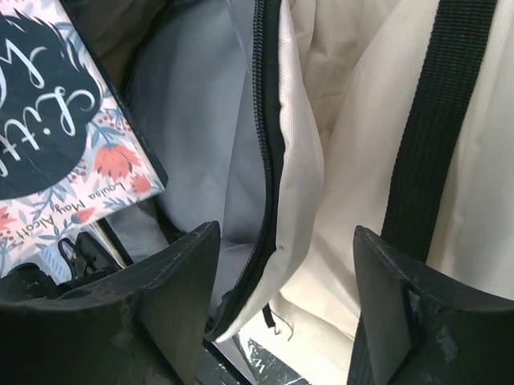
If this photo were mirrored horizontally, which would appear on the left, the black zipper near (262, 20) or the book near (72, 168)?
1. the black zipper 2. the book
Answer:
1. the black zipper
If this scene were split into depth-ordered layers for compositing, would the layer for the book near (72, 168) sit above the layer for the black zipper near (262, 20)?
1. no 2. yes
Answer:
1. no
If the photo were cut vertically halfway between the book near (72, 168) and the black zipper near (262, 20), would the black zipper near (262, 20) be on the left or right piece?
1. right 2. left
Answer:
1. right
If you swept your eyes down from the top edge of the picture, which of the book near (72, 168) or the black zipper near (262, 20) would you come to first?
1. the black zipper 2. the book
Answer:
1. the black zipper
